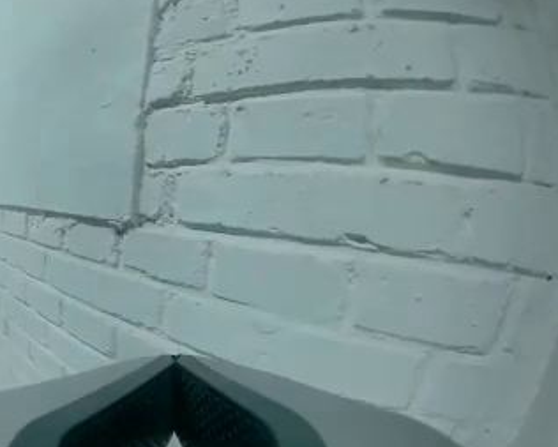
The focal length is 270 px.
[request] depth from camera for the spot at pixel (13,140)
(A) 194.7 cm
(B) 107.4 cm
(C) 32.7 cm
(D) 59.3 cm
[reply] C
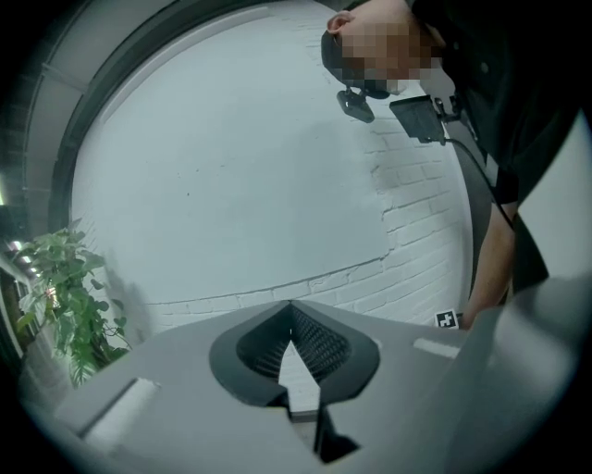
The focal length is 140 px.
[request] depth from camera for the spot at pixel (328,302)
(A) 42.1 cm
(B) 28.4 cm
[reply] A
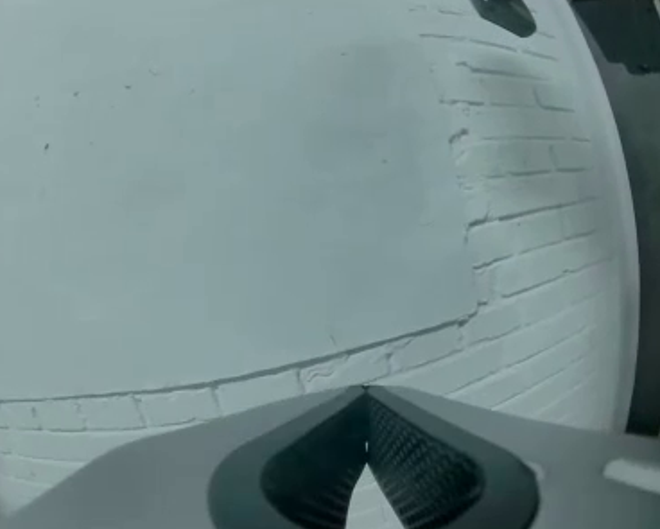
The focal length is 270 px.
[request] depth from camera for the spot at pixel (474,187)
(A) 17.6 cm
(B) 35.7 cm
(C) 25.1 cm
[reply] B
